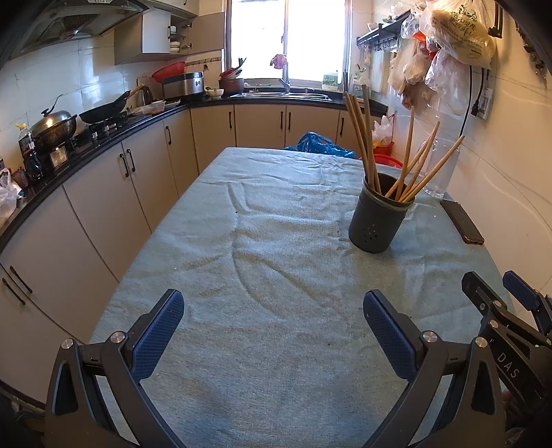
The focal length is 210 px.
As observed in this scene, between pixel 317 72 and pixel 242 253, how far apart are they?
2.007 meters

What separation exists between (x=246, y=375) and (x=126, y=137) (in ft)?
3.636

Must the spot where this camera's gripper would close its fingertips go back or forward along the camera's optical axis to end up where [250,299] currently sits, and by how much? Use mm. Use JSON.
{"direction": "forward", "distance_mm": 111}

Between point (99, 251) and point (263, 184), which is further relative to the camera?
point (99, 251)

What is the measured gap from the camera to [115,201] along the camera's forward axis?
800 mm

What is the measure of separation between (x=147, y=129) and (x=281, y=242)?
110.4 cm

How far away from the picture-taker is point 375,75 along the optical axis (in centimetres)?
119.4

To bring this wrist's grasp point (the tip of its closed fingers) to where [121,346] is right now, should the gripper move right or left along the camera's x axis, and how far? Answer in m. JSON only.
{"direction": "left", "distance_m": 0.059}

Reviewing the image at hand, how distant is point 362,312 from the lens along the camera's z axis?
23.0 centimetres

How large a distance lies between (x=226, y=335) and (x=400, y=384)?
203 mm

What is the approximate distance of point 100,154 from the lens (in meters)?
0.641

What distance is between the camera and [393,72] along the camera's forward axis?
2.745 ft

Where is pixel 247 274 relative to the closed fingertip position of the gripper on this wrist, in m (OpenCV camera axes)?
(-0.034, 0.024, 0.140)

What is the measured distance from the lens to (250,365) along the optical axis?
0.591ft

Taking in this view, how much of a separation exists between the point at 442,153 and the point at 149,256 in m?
0.683

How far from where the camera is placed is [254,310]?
9.09 inches

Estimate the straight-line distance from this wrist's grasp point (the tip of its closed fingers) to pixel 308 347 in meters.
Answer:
0.118

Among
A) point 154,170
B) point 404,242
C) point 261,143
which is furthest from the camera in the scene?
point 261,143

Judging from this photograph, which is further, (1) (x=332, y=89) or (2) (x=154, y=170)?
(1) (x=332, y=89)

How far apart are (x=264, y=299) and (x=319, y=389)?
0.406 ft

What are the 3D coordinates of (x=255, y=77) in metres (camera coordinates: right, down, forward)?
(-0.180, -1.464, 1.651)

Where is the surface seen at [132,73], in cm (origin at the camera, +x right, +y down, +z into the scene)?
(-117.1, -129.7, 109.1)

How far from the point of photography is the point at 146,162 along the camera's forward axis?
0.991 metres

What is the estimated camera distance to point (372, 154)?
0.838 feet

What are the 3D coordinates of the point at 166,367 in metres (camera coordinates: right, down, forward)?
(-0.112, 0.145, 0.166)

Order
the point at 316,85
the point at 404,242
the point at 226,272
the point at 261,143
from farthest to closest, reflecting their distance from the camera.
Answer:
1. the point at 316,85
2. the point at 261,143
3. the point at 404,242
4. the point at 226,272

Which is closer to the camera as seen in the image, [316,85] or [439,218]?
[439,218]
